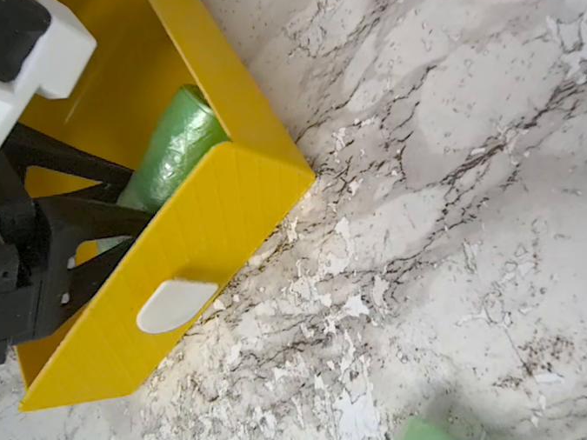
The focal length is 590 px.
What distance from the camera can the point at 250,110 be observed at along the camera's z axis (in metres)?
0.296

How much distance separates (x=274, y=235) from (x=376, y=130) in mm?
77

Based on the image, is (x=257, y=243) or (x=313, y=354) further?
(x=257, y=243)

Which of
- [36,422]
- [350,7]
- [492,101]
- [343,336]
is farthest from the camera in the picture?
[36,422]

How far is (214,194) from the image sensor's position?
27.0 cm

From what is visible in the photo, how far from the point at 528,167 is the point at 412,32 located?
8.7 cm

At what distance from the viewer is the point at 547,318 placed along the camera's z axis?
217 mm

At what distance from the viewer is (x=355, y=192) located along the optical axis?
284 millimetres

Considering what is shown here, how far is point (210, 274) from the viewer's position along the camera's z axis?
0.314 metres

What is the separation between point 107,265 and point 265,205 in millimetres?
81

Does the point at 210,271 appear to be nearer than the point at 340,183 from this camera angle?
No

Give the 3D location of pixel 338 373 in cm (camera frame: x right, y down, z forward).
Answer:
(2.3, 6.8, 27.6)

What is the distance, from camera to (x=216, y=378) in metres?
0.329

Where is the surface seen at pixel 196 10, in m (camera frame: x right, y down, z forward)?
(-0.054, -0.112, 0.345)

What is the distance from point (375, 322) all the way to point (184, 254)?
0.320 ft

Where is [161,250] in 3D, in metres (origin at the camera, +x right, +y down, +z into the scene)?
(-0.060, 0.014, 0.281)

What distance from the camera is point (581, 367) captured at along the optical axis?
0.677 feet

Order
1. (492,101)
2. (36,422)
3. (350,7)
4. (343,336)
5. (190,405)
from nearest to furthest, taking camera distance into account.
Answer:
(492,101) < (343,336) < (350,7) < (190,405) < (36,422)

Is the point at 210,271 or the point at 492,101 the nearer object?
the point at 492,101

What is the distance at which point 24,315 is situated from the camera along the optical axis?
26.4 cm

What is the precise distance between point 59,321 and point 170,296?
0.050 metres

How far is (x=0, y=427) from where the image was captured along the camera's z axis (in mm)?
468

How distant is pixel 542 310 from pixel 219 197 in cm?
14.8
